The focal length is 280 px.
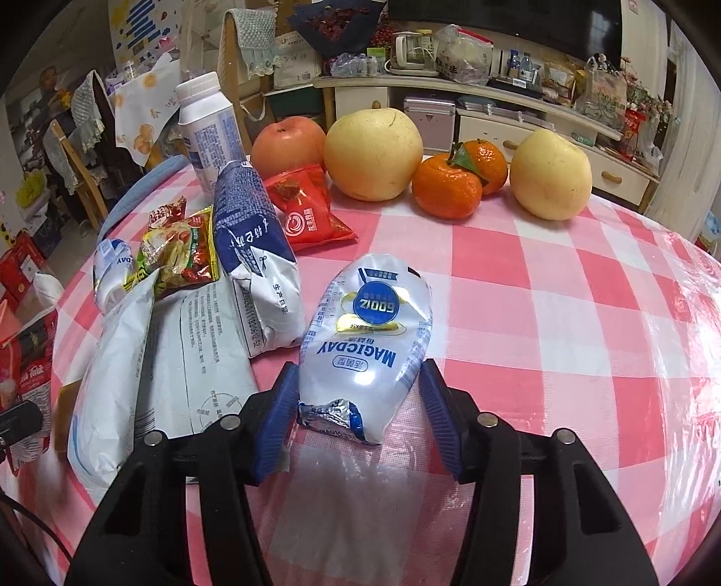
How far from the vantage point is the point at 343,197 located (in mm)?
230

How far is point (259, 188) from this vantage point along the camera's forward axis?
0.436ft

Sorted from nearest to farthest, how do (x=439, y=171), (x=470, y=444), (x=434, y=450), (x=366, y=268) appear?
1. (x=470, y=444)
2. (x=434, y=450)
3. (x=366, y=268)
4. (x=439, y=171)

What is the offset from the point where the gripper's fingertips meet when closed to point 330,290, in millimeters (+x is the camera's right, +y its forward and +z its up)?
(-18, 11, 41)

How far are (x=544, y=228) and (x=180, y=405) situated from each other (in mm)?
276

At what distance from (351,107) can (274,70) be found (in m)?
0.50

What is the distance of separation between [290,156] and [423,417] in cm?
21.1

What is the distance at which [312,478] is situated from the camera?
0.10m

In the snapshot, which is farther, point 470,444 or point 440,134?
point 440,134

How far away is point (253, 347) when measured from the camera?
0.12 m

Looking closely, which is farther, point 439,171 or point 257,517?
point 439,171

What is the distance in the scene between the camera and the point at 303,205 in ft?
0.57

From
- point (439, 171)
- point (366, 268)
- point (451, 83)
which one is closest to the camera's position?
point (366, 268)

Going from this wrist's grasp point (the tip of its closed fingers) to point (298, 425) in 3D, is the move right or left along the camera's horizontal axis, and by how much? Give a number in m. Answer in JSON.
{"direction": "left", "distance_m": 0.030}

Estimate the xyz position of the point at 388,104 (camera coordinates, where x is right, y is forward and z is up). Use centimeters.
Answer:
(11.1, 99.0, 84.3)

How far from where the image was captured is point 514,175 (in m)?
0.19

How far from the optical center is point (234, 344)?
0.423 ft

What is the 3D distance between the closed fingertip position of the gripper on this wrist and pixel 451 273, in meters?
0.08

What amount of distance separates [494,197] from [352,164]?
133 mm

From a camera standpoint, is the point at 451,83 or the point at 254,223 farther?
the point at 451,83

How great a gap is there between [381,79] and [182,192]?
1028mm

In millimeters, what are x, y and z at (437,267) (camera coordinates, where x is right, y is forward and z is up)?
(48, 171, 20)

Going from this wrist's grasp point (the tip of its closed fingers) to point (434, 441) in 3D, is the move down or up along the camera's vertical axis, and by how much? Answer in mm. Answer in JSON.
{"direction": "down", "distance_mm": 26}

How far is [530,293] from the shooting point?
6.04 inches

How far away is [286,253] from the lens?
0.344ft

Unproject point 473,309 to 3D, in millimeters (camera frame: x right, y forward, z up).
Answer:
(63, 149, -6)

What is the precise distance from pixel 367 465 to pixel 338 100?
1.32 metres
